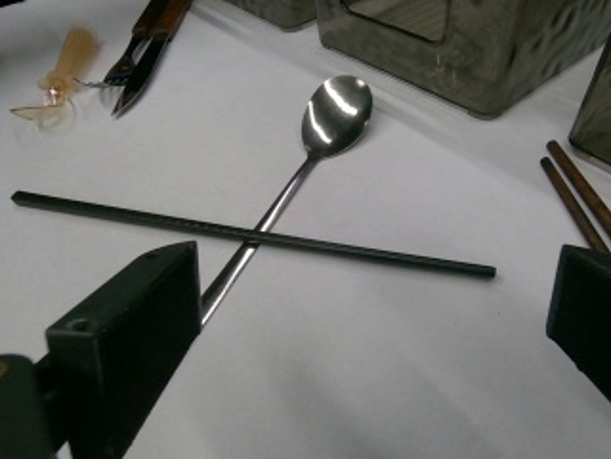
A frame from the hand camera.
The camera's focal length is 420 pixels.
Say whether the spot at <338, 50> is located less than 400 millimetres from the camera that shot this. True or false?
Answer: True
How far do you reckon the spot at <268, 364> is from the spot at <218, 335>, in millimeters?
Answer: 23 millimetres
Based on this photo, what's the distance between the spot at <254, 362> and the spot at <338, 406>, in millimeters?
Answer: 34 millimetres
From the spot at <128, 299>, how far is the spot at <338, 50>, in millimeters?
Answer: 261 millimetres
